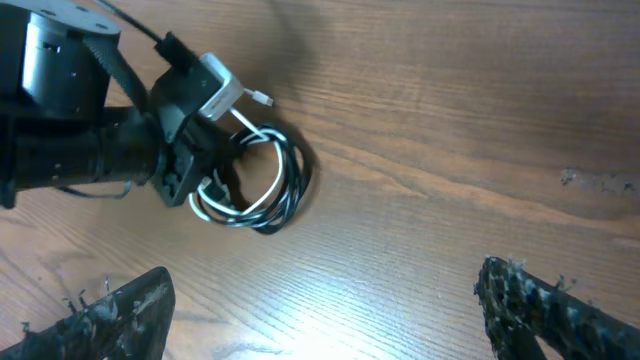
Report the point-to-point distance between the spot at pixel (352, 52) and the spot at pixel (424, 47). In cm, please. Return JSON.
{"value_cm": 7.5}
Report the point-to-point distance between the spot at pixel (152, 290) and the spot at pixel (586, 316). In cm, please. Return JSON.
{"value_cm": 10.0}
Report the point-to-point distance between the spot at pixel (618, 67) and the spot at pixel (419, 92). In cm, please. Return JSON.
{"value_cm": 15.8}
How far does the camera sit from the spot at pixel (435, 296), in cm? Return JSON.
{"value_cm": 28.4}
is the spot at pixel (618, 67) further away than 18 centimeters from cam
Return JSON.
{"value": true}
